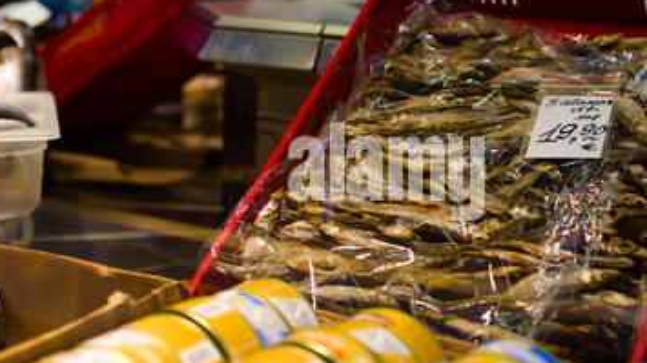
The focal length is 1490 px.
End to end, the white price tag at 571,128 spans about 8 cm.
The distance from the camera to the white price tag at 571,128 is 131 cm.
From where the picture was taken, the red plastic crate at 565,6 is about 148 cm away.
